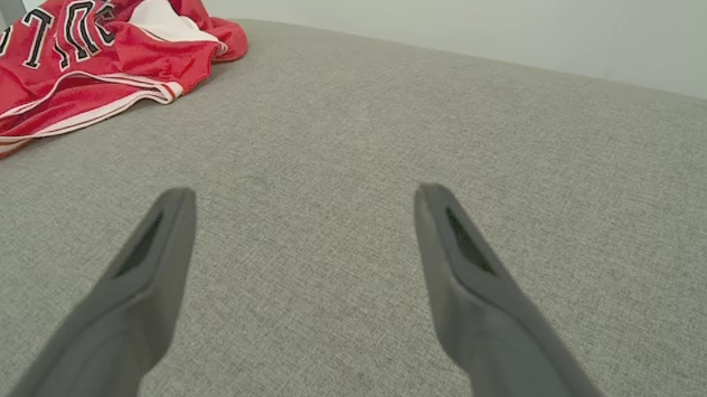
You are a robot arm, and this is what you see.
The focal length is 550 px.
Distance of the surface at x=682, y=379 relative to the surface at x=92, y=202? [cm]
29.8 cm
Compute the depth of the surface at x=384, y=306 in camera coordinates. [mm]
225 mm
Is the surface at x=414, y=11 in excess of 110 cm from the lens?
No
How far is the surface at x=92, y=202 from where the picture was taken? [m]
0.310 m
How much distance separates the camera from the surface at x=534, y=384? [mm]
72 mm
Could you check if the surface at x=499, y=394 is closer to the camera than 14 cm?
Yes
